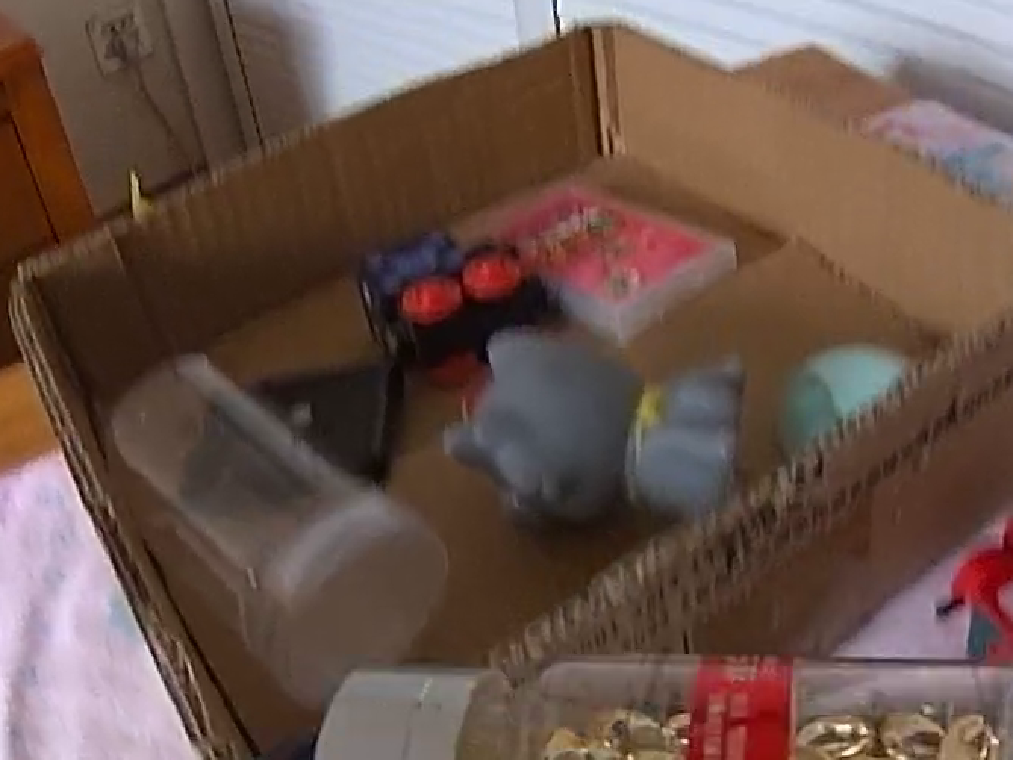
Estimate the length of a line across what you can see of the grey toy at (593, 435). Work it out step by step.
Actual size ≈ 6.7 cm
Endpoints: (472, 417), (735, 456)
Size in pixels = √((735 - 472)² + (456 - 417)²) = 266 px
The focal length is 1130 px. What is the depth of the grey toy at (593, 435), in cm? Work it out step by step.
Depth = focal length · actual size / size in pixels = 1130 · 6.7 / 266 = 28.5 cm
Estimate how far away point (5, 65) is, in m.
0.881
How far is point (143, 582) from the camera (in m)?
0.232
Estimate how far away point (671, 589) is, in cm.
22.5
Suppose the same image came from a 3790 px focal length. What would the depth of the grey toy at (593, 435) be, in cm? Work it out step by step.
Depth = focal length · actual size / size in pixels = 3790 · 6.7 / 266 = 95.5 cm
